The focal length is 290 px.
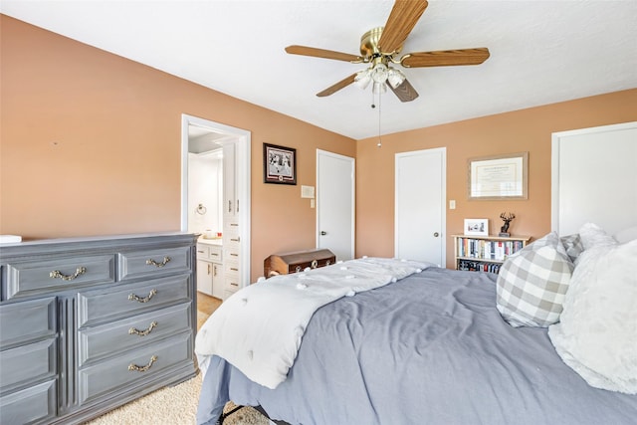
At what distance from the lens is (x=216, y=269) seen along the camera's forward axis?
4.02 meters

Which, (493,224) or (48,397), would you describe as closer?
(48,397)

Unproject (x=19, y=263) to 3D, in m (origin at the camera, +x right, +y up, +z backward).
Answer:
(-1.56, -0.26, -1.51)

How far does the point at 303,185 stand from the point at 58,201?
2501 mm

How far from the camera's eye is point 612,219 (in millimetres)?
2961

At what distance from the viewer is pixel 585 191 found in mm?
3098

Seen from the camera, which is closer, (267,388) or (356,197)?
(267,388)

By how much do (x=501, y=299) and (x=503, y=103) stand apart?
2.83 meters

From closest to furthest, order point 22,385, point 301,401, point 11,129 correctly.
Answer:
1. point 301,401
2. point 22,385
3. point 11,129

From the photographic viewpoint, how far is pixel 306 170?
13.0ft

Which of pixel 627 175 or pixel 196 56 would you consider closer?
pixel 196 56

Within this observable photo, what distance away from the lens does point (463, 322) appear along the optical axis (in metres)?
1.24

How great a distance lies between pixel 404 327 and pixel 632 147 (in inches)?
134

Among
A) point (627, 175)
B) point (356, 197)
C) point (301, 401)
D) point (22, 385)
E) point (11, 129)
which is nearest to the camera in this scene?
point (301, 401)

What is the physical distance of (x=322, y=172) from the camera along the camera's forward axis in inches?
166

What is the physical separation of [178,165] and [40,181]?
0.93 meters

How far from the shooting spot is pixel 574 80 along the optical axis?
8.76 ft

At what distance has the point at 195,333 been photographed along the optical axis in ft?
7.44

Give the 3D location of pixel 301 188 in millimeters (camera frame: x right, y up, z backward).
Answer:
(-232, 319, -3877)

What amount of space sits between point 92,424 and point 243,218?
197 cm

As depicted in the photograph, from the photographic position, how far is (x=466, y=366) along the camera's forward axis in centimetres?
97

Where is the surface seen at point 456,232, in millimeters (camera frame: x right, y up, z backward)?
(1857, -268, -3914)

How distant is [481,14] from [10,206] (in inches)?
123
